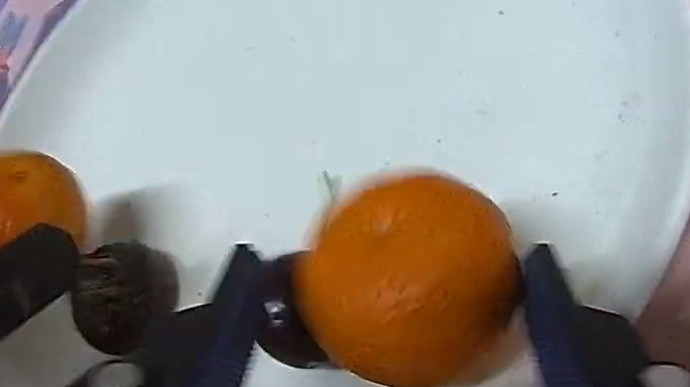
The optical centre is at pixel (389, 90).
Hey, could you tell me where the tangerine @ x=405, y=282 sits relative to the gripper camera? Give me x, y, z in m, with the axes defined as x right, y up, z forward.
0.002, -0.031, 0.105
